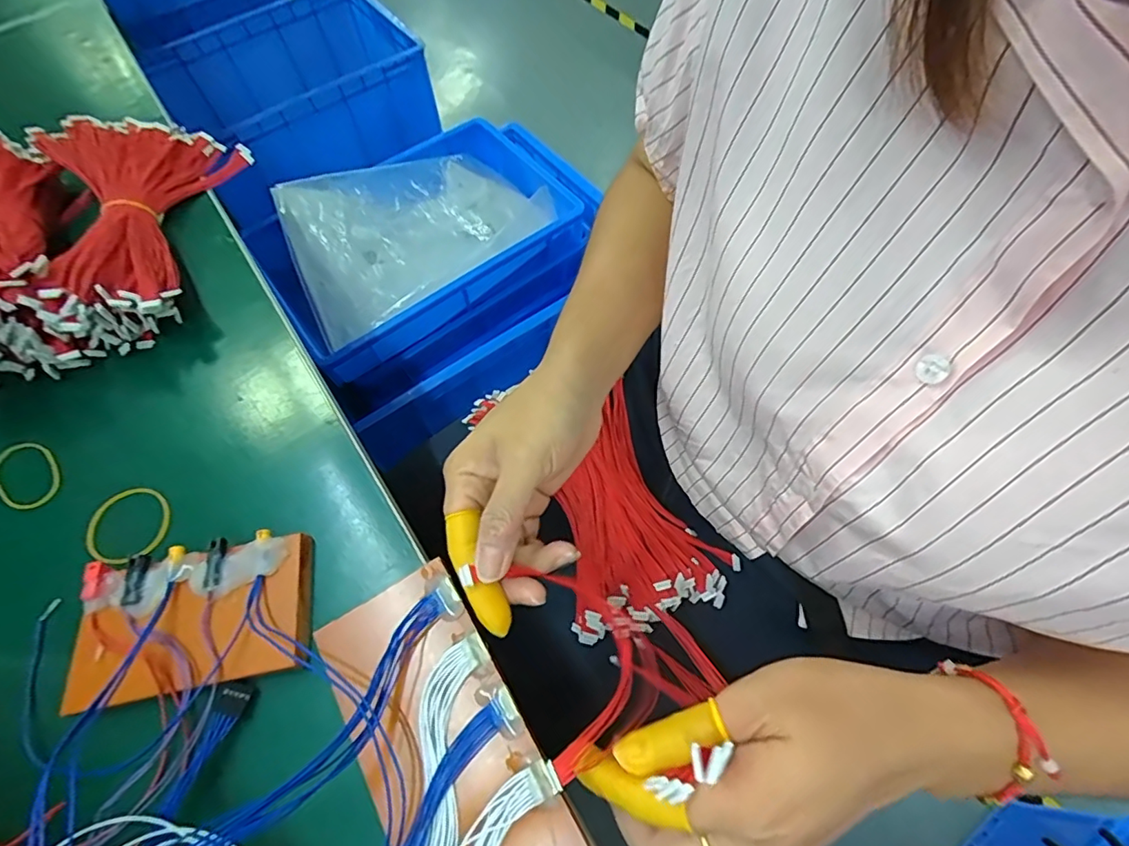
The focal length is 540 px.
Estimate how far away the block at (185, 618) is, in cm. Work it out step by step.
Edge pixels: (74, 642), (312, 590)
Real size ≈ 12.7 cm
Apparent size = √((312 − 74)² + (642 − 590)²) = 244 px
Distance from the camera = focal length × real size / apparent size = 540 × 12.7 / 244 = 28.1 cm
